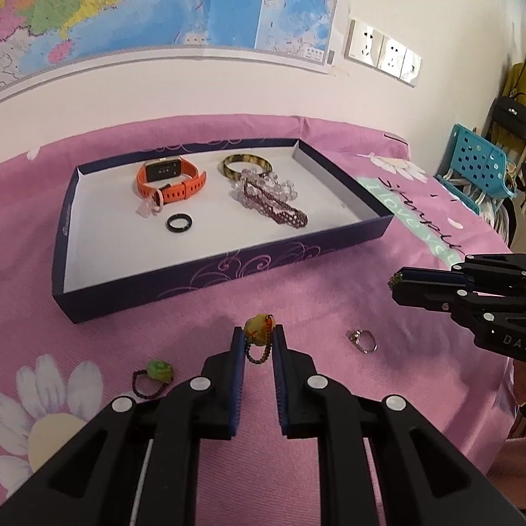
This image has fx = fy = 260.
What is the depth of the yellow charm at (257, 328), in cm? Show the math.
Real span ≈ 1.6 cm
Opposite edges: (251, 343), (264, 313)
Apparent span = √((264 - 251)² + (343 - 313)²) = 33 px
Depth = focal length × real span / apparent span = 260 × 1.6 / 33 = 12.6 cm
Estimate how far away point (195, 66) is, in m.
0.268
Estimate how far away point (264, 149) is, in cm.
31.8
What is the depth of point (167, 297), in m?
0.165
